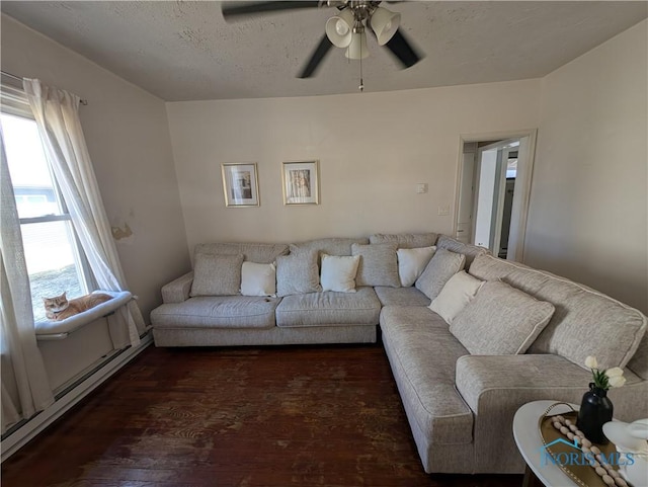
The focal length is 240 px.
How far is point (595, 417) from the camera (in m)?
0.881
